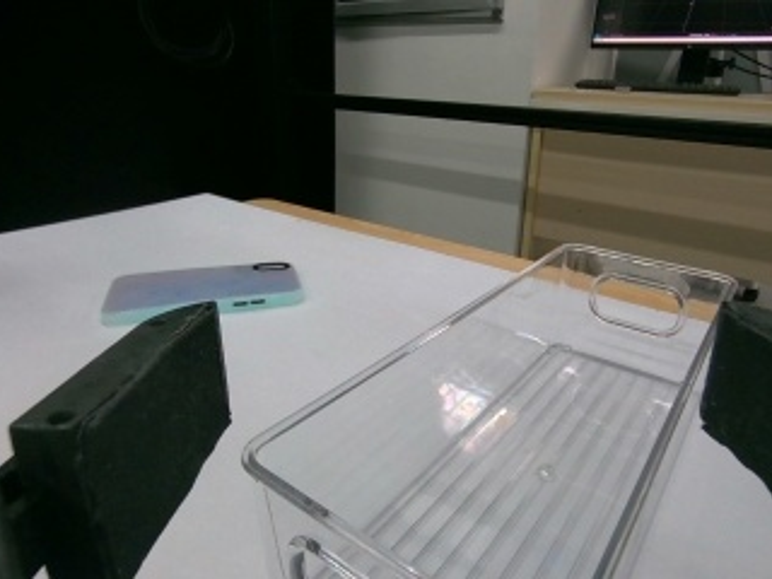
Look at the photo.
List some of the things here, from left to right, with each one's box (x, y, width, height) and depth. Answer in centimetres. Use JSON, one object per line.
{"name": "light blue smartphone", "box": [101, 261, 203, 65], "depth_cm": 39.6}
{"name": "clear plastic bin", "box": [244, 246, 492, 333], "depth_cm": 26.9}
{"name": "black keyboard", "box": [574, 80, 167, 16], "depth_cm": 147.8}

